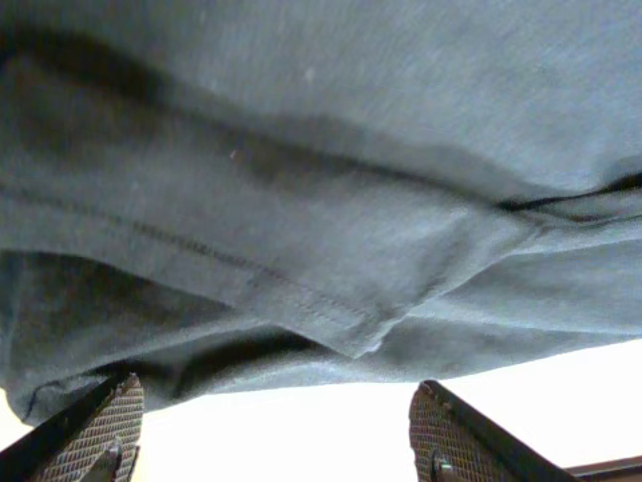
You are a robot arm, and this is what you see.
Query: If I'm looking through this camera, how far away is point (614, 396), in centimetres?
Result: 29.8 centimetres
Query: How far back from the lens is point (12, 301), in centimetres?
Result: 15.1 centimetres
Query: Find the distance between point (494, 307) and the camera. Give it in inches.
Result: 7.8 inches
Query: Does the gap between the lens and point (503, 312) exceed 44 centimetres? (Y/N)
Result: N
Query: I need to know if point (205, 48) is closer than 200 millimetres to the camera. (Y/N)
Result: Y
